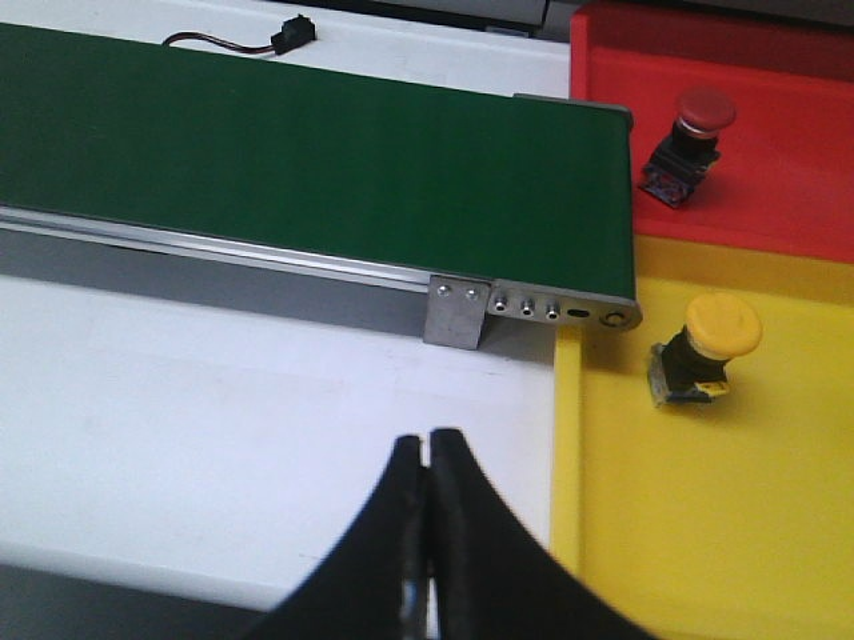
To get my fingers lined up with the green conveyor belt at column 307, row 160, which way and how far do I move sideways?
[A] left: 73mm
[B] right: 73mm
A

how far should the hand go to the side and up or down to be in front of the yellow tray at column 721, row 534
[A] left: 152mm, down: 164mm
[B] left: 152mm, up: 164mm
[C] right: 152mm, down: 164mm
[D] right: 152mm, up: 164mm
C

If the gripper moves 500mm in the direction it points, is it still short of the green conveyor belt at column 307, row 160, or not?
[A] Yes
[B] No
B

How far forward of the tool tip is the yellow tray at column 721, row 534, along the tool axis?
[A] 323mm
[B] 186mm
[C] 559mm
B

